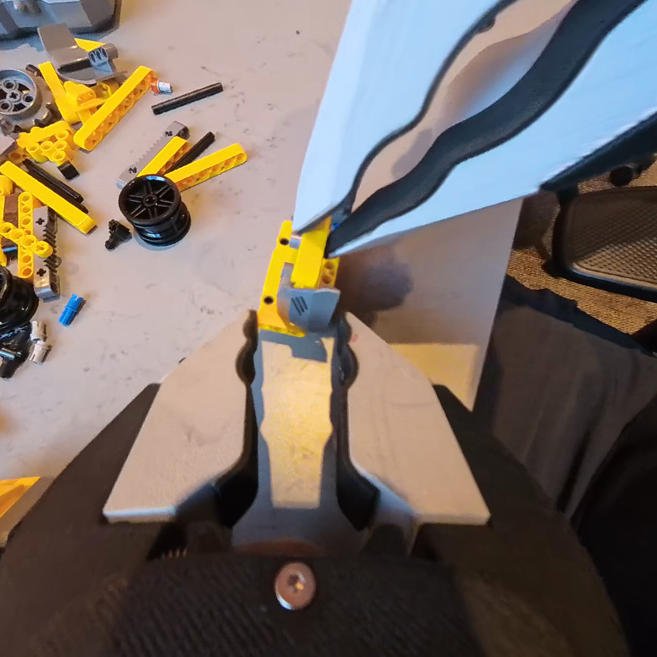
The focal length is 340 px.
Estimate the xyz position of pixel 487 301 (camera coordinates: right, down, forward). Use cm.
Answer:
(7.9, -1.3, 18.2)

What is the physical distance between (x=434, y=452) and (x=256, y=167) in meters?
0.191

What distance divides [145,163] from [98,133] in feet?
0.146

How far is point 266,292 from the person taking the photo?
0.150 m

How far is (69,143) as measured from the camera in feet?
0.650

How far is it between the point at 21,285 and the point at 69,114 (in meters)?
0.118

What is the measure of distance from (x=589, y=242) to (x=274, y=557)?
0.942ft

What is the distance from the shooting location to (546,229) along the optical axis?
1.047 m

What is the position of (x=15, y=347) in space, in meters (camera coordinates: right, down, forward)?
(-0.150, 0.009, 0.149)

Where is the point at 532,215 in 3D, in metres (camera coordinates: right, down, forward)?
(0.577, -0.319, 1.063)

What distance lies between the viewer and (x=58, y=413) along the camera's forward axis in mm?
146

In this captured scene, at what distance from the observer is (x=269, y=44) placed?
24.5cm

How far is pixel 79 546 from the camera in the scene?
52mm

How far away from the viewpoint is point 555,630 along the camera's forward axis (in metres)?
0.049

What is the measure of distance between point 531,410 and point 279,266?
0.205m

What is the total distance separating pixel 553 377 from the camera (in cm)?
25.9

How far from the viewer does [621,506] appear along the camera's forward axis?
0.208 m
